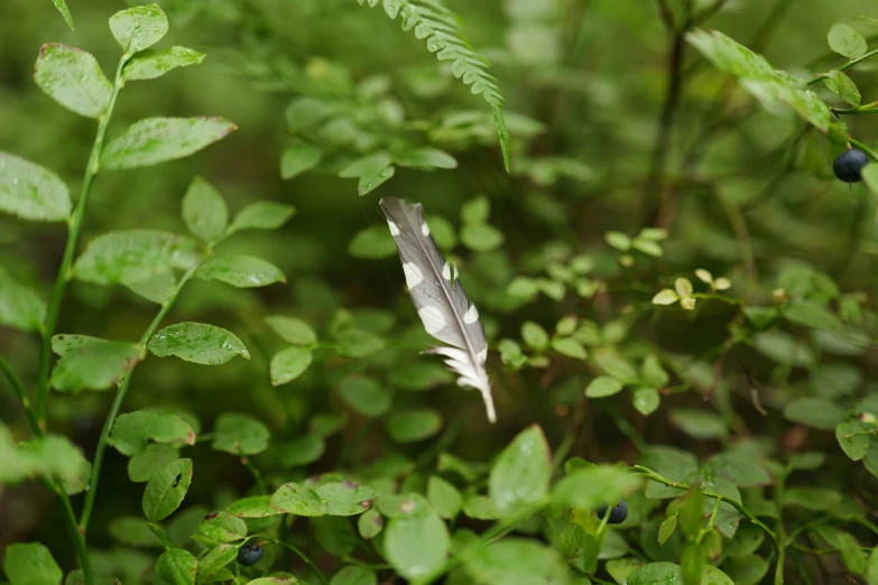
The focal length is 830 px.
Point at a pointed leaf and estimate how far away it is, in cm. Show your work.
Position in the image: (163, 140)
Opposite edges: (101, 156), (233, 123)
Span in pixels = √((233 - 101)² + (156 - 123)²) = 136 px
Real span ≈ 3.1 cm
Distance = focal length × real span / span in pixels = 830 × 3.1 / 136 = 18.9 cm
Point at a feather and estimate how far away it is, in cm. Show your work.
Position in the image: (440, 298)
Opposite edges: (393, 197), (496, 419)
Span in pixels = √((496 - 393)² + (419 - 197)²) = 245 px
Real span ≈ 6.2 cm
Distance = focal length × real span / span in pixels = 830 × 6.2 / 245 = 21.0 cm
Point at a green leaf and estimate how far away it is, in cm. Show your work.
Position in the image: (761, 77)
Opposite edges: (691, 31), (829, 123)
Span in pixels = √((829 - 691)² + (123 - 31)²) = 166 px
Real span ≈ 3.6 cm
Distance = focal length × real span / span in pixels = 830 × 3.6 / 166 = 18.0 cm
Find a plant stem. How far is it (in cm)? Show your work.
Position in the image: (73, 245)
Opposite edges: (39, 424), (127, 54)
Span in pixels = √((127 - 39)² + (424 - 54)²) = 380 px
Real span ≈ 8.0 cm
Distance = focal length × real span / span in pixels = 830 × 8.0 / 380 = 17.5 cm
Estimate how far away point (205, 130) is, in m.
0.188
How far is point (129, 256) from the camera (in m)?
0.177
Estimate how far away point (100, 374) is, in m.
0.164
